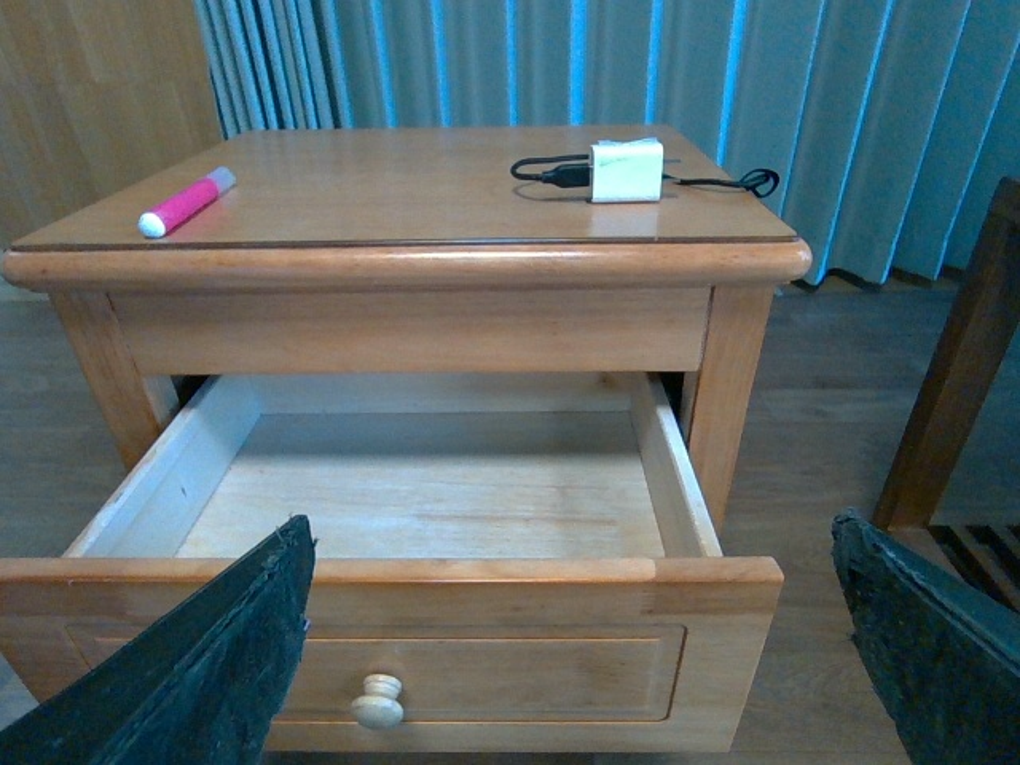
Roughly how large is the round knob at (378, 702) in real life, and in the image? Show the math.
Real span ≈ 2.1 cm
Opposite edges: (353, 702), (397, 702)
Span in pixels = 397 - 353 = 44 px
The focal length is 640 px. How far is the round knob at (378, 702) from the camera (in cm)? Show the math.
Depth = focal length * real span / span in pixels = 640 * 2.1 / 44 = 30.5 cm
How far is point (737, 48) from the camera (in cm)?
138.3
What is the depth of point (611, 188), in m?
0.435
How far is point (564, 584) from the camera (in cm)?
27.6
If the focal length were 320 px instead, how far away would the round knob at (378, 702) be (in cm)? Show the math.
Depth = focal length * real span / span in pixels = 320 * 2.1 / 44 = 15.3 cm
